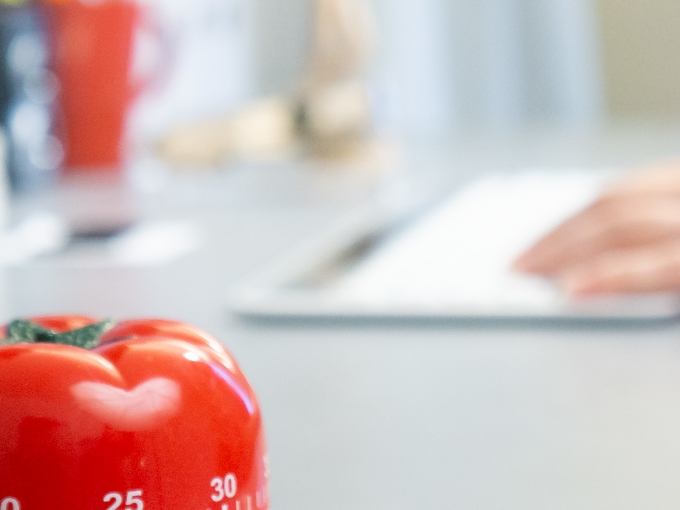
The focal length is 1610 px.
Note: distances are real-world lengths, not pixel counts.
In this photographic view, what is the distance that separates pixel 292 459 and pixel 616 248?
29 cm

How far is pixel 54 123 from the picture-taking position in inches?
48.0

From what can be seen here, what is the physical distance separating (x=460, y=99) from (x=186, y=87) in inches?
32.4

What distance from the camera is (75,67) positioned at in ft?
3.99

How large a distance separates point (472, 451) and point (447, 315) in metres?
0.20

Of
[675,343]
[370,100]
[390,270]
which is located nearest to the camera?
[675,343]

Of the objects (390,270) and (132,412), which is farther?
(390,270)

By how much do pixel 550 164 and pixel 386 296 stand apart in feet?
1.86

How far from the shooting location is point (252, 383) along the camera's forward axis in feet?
1.94

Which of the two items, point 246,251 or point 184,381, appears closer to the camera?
point 184,381

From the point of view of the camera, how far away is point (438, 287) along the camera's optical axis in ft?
2.45

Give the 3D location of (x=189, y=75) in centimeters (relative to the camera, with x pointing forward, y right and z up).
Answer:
(157, -14, 17)

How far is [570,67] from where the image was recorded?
2329 millimetres

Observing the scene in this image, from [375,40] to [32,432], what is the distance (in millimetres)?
1800

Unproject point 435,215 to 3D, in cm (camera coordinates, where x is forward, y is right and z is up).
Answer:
(95, 6, 2)

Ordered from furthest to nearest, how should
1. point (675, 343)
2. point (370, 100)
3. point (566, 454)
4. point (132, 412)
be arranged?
point (370, 100), point (675, 343), point (566, 454), point (132, 412)

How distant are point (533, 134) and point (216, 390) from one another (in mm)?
1316

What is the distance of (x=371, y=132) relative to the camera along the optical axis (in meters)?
1.32

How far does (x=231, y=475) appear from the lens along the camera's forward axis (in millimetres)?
311

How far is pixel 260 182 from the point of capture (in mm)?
1199

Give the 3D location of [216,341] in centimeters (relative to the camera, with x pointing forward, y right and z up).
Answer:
(33, -2, -2)

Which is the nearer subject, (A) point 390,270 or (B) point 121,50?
(A) point 390,270

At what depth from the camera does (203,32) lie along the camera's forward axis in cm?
162
